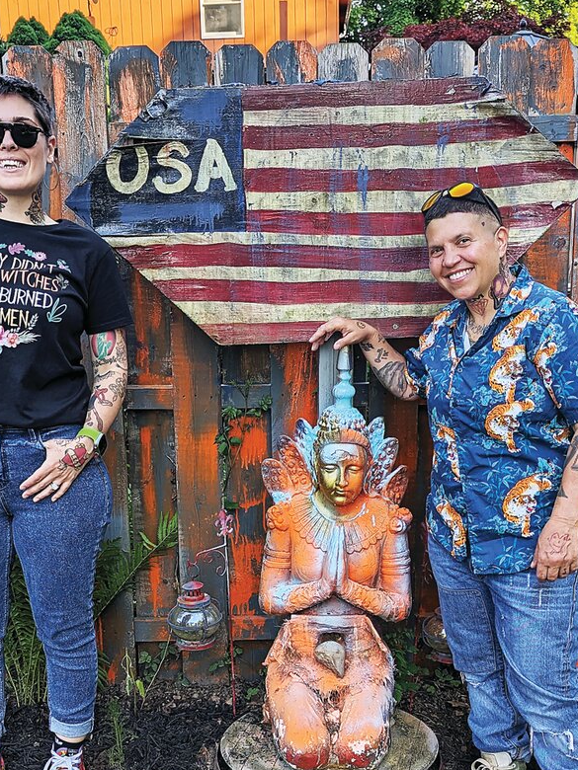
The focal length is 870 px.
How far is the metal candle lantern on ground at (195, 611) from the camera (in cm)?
299.8
